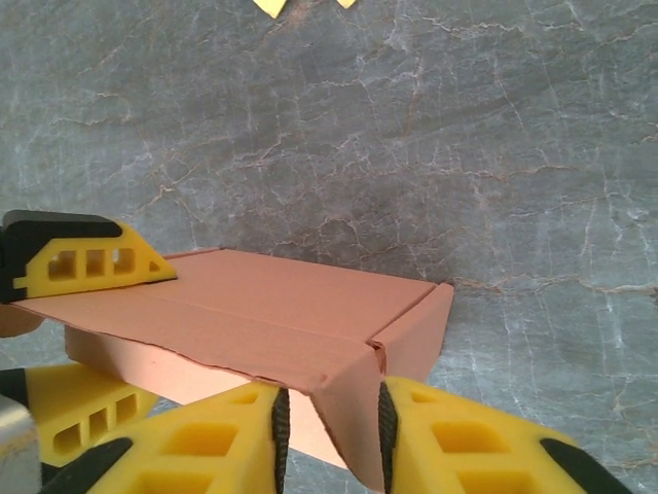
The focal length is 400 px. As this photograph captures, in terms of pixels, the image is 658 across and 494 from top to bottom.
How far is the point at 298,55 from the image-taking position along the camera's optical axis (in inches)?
9.35

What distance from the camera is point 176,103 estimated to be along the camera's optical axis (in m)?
0.282

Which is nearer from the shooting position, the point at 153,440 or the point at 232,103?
the point at 153,440

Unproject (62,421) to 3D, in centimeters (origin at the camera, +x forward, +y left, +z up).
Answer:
(14.3, 9.7, -6.4)

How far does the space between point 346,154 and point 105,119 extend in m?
0.214

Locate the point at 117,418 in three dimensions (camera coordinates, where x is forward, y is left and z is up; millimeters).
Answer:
(165, 89, -72)

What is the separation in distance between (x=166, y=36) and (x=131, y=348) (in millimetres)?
246

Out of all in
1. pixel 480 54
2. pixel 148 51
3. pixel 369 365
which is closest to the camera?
pixel 369 365

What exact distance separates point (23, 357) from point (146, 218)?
21.9cm

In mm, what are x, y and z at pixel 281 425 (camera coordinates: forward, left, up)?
(84, 11, -38)

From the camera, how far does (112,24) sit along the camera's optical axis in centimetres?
30.7

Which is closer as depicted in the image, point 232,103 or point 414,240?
point 414,240

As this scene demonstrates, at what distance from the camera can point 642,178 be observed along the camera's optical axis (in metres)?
0.169

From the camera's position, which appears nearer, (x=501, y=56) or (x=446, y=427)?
(x=446, y=427)

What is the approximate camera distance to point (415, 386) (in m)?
0.083

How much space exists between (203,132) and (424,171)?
15.5 centimetres

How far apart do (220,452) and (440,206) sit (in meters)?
0.164

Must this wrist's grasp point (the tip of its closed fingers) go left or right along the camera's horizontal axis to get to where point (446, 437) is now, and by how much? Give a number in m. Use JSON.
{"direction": "right", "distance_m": 0.020}

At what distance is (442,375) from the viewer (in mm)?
209

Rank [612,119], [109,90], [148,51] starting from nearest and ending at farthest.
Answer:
[612,119] → [148,51] → [109,90]

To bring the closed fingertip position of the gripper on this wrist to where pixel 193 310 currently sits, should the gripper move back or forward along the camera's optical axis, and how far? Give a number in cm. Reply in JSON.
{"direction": "forward", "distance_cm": 4.7}

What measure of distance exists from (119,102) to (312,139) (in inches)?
6.88

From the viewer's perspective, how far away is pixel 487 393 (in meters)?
0.200

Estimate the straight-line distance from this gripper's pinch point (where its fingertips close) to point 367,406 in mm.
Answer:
23

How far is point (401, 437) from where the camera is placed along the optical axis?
6.9 centimetres

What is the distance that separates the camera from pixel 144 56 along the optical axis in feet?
0.963

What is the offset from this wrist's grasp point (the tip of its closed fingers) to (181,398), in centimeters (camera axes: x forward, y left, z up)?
(2.8, 4.6, -1.2)
